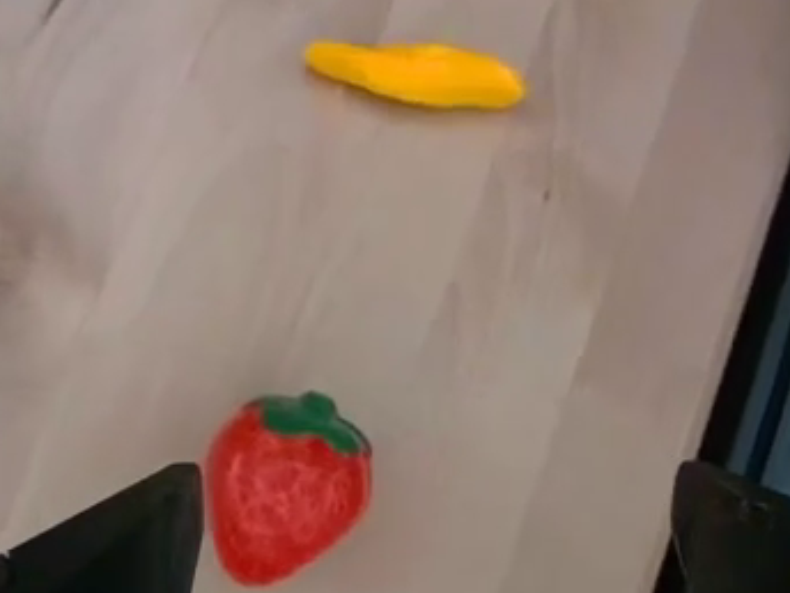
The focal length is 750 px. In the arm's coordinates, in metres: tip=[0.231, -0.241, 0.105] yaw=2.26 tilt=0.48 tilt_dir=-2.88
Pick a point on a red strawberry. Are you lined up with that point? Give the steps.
Red strawberry: pixel (285, 488)
Spot straight below the gripper: (331, 471)
Offset right in the picture ~ -0.011 m
Offset up in the picture ~ -0.004 m
Picture right, in the arm's axes = (cos(yaw), sin(yaw)) = (cos(2.26), sin(2.26)) = (-0.636, 0.772)
Picture up, in the arm's axes = (-sin(yaw), cos(yaw)) = (-0.772, -0.636)
Move = offset right * picture right + offset up * picture up = -0.011 * (-0.636, 0.772) + (-0.004) * (-0.772, -0.636) = (0.010, -0.006) m
Goal = tip + move = (0.231, -0.241) + (0.010, -0.006) = (0.241, -0.247) m
Distance to move = sqrt(0.010**2 + (-0.006)**2) = 0.012 m
Lined up (within 0.02 m)? 0.012 < 0.02, so yes
